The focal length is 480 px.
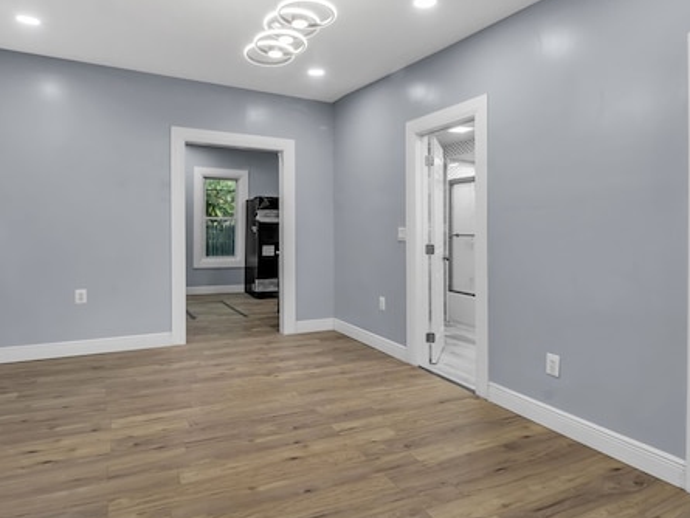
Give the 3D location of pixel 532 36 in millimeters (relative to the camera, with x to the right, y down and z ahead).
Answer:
(1170, -1392, 2967)

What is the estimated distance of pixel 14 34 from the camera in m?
3.49

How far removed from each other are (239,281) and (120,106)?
15.4ft

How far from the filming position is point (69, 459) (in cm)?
240

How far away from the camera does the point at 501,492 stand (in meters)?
2.17

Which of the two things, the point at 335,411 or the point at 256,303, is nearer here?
the point at 335,411

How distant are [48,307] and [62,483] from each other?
7.88 ft

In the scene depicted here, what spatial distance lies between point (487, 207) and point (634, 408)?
1484 mm

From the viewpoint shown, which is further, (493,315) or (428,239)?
(428,239)

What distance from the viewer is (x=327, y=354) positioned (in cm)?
443

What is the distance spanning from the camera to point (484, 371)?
132 inches

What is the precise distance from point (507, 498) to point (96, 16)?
377 cm

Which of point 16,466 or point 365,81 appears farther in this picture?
point 365,81

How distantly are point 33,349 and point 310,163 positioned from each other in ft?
10.4

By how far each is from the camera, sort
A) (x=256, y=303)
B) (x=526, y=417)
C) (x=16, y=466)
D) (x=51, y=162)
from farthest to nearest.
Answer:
(x=256, y=303) > (x=51, y=162) > (x=526, y=417) > (x=16, y=466)

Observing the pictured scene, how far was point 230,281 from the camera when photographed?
28.1ft

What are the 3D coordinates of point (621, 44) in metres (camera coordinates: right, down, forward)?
(1.43, -1.11, 2.47)

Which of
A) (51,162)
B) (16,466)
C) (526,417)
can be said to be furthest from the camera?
(51,162)

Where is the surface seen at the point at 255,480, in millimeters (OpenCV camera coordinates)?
(-422, 1032, 2241)

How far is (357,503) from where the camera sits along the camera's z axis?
2.06 metres

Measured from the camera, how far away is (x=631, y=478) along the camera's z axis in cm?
231

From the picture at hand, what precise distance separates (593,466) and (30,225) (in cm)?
444

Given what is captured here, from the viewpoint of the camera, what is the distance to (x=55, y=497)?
81.3 inches
